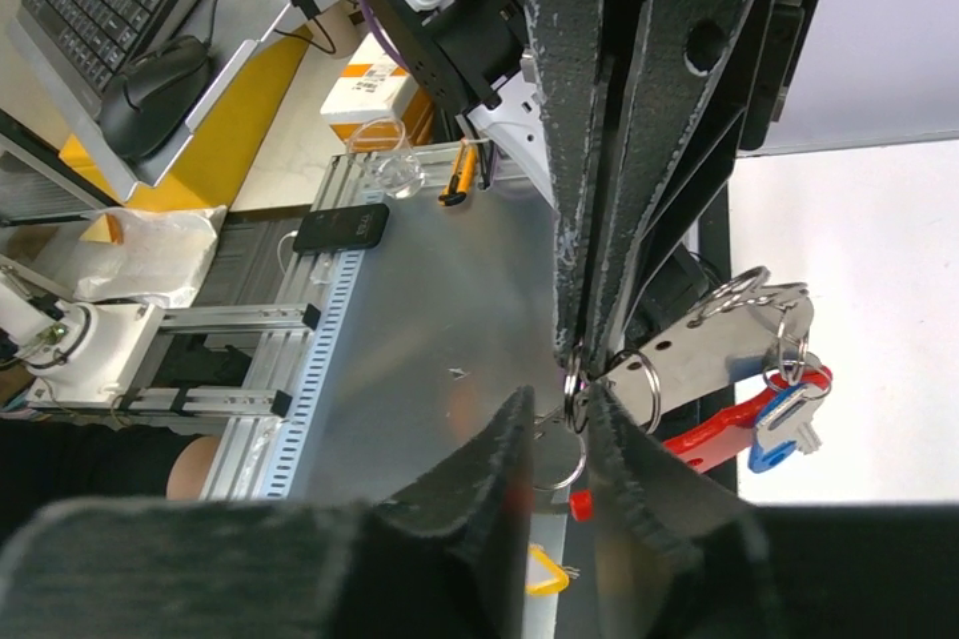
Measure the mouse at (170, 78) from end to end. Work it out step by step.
Actual size: about 10.2 cm
Edges: (107, 142), (205, 44)
Apparent size = sqrt((205 - 107)^2 + (142 - 44)^2) = 139 px
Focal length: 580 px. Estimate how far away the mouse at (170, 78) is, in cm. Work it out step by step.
Distance = focal length * actual size / apparent size = 580 * 10.2 / 139 = 42.6 cm
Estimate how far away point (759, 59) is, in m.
0.140
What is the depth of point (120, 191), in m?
0.422
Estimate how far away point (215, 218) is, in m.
2.168
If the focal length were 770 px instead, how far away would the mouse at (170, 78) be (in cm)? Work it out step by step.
Distance = focal length * actual size / apparent size = 770 * 10.2 / 139 = 56.5 cm
